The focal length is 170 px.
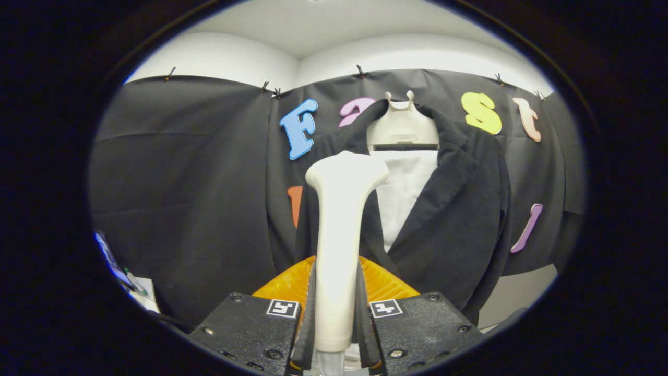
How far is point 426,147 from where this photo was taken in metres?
0.269

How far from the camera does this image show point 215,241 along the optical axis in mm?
630

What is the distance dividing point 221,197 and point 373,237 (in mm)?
763

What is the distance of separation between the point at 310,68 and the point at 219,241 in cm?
169.6

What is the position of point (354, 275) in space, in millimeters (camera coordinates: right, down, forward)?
(11, 70, 105)

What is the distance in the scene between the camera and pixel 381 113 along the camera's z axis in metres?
0.307

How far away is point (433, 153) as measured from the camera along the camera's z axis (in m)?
0.242

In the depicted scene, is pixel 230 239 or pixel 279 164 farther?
pixel 279 164

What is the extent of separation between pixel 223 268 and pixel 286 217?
1.642 feet

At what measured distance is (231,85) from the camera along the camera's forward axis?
63.1 centimetres

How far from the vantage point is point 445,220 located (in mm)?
221

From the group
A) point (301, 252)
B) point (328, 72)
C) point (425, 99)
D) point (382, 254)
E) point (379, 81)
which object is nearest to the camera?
point (382, 254)

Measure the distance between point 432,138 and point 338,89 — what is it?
0.784m

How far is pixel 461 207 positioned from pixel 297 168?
76.5cm

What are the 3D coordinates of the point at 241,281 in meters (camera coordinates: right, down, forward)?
(-0.555, 0.592, 0.695)

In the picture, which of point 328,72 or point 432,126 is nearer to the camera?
point 432,126

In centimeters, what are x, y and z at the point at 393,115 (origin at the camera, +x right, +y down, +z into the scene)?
(10.9, -17.1, 29.2)

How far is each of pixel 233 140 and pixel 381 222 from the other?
0.851 meters

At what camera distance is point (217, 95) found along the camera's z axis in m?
0.579

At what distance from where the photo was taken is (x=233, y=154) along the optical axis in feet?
2.375

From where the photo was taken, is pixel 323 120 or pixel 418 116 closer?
pixel 418 116

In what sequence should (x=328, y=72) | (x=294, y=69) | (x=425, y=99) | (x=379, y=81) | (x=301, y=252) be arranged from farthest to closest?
(x=294, y=69) → (x=328, y=72) → (x=379, y=81) → (x=425, y=99) → (x=301, y=252)

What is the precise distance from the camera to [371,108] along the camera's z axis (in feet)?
1.002
